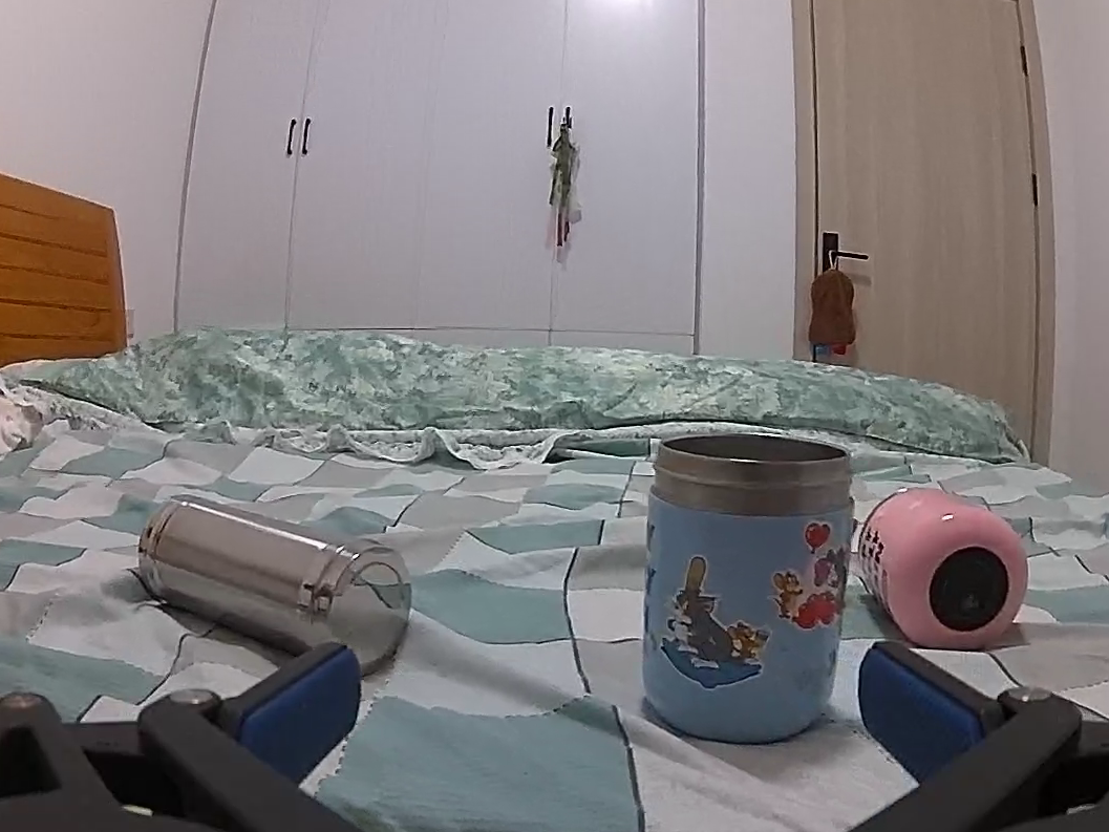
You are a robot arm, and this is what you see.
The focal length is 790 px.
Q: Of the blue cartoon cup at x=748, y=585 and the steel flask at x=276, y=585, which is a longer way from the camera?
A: steel flask
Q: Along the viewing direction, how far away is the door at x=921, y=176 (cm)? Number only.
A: 235.1
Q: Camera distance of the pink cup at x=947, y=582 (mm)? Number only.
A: 389
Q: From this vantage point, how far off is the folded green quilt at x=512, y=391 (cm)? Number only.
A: 124.9
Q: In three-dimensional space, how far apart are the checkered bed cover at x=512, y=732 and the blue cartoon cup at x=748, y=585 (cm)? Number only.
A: 10.6
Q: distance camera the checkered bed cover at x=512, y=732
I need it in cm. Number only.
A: 28.7
